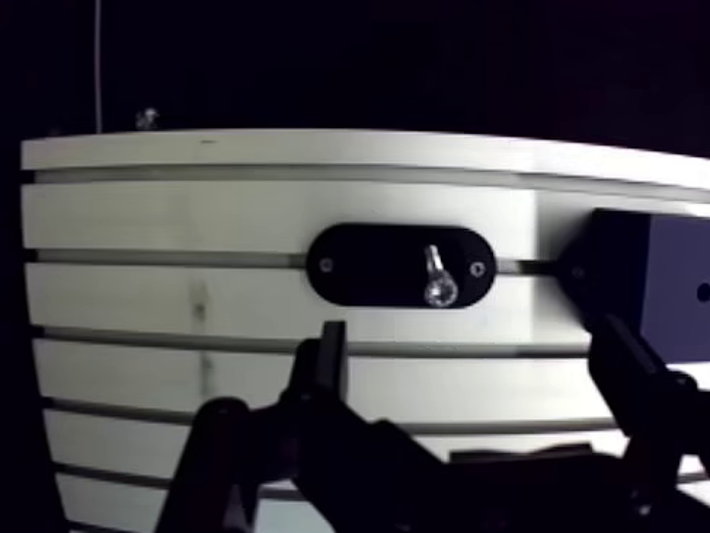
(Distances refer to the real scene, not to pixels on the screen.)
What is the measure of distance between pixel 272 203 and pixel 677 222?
21.4 cm

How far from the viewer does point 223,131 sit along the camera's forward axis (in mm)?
304

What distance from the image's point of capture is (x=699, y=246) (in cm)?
23.8

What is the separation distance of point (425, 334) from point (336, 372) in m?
0.185

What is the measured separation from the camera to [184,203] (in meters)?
0.310

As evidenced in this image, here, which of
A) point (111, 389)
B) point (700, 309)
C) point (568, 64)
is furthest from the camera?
point (111, 389)

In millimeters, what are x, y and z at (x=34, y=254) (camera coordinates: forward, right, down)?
(321, -209, -9)

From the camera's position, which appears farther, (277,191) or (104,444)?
(104,444)

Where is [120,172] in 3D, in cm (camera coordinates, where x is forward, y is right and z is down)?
(31.3, -14.2, -5.7)

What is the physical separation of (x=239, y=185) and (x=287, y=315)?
7.8 centimetres

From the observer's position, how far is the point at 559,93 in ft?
0.989

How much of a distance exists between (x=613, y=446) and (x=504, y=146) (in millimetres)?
208

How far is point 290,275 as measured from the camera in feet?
1.032

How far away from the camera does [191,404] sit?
12.87 inches

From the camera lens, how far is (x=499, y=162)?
303 mm

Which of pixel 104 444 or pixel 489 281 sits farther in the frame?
pixel 104 444

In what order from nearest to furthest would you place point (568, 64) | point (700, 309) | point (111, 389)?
point (700, 309) < point (568, 64) < point (111, 389)

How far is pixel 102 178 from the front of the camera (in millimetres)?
314

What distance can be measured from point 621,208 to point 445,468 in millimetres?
266

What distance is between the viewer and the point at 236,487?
0.330 ft

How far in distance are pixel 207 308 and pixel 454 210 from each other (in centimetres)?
15.3

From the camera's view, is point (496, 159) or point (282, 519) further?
point (282, 519)

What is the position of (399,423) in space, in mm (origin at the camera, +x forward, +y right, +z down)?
(332, 27, 96)
